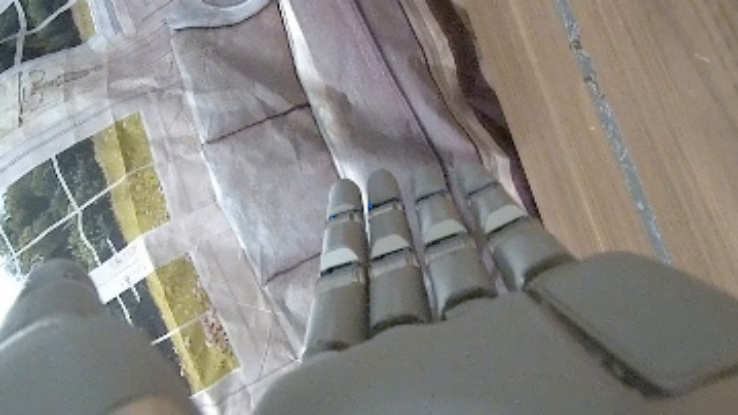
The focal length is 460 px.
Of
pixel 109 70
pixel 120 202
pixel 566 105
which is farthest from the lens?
pixel 109 70

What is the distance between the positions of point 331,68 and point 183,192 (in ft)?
0.779

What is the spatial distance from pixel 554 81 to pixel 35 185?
628 mm

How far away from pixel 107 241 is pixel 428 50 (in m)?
0.459

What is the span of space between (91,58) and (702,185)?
73.6 centimetres

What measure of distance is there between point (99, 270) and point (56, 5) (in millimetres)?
427

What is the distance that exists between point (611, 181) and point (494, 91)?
0.284 m

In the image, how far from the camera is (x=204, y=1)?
66.4 centimetres

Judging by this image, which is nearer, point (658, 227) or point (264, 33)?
point (658, 227)

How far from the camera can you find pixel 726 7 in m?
0.177

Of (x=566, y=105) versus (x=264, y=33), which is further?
(x=264, y=33)

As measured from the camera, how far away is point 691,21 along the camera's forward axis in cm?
19.8

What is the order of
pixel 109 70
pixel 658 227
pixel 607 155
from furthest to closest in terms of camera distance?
pixel 109 70 → pixel 607 155 → pixel 658 227

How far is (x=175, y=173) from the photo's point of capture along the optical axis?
1.858ft

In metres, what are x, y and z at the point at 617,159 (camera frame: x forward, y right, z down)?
(0.305, 0.162, -0.029)

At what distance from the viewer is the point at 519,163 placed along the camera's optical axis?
578 millimetres

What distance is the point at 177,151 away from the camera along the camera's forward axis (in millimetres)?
576

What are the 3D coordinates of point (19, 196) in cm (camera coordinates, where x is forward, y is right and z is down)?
(59.9, -46.3, -1.4)

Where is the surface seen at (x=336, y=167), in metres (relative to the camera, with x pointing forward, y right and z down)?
(0.563, -0.040, -0.045)

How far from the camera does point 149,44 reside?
2.148ft

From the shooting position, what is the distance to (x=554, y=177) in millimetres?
448

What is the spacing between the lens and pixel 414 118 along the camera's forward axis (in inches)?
22.94

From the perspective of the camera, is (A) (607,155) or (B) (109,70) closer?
(A) (607,155)
